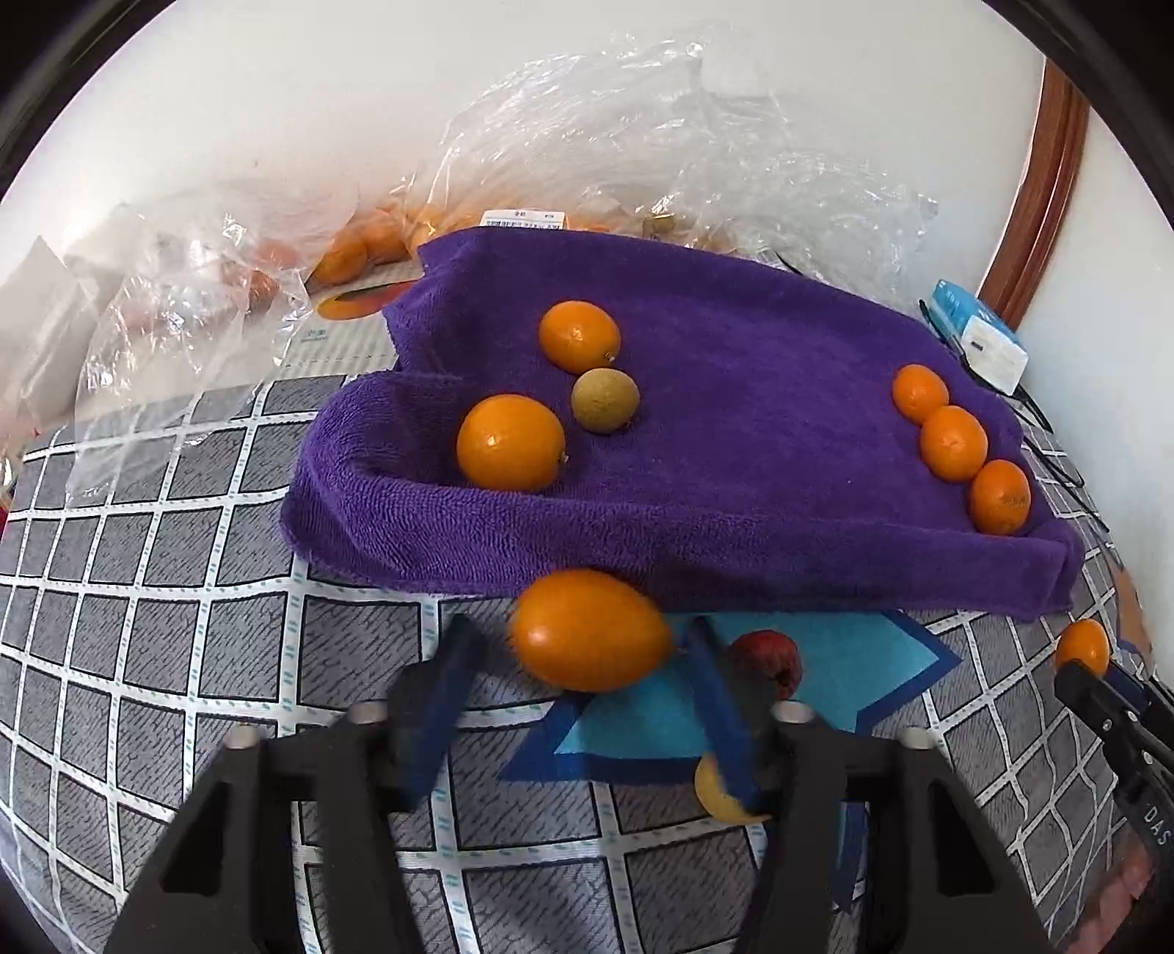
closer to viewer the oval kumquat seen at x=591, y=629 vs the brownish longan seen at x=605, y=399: the oval kumquat
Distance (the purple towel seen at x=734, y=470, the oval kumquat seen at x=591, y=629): 9.8 cm
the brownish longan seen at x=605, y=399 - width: 2.4 cm
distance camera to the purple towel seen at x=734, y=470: 16.8 cm
